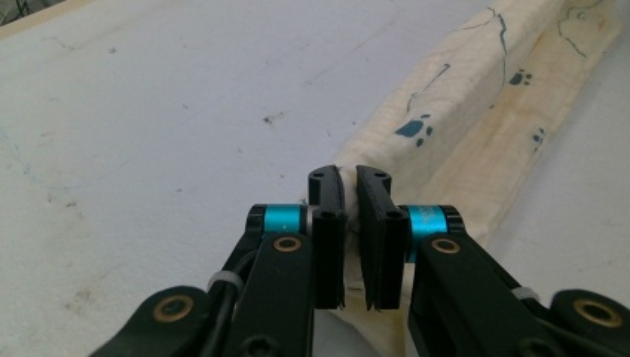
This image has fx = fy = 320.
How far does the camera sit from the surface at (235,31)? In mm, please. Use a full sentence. The distance between the lens and the surface at (235,31) is 258 mm.
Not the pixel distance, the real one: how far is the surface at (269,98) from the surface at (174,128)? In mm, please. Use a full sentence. The distance from the surface at (269,98) to the surface at (174,128) is 62 mm.
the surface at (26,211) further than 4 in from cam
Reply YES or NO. YES
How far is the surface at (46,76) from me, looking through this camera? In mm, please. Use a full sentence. The depth of the surface at (46,76) is 237 mm.
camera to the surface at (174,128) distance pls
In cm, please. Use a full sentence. The distance between the lens and the surface at (174,128) is 19.9 cm.
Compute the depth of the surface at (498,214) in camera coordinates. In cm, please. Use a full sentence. The surface at (498,214) has a depth from the camera of 14.1 cm.
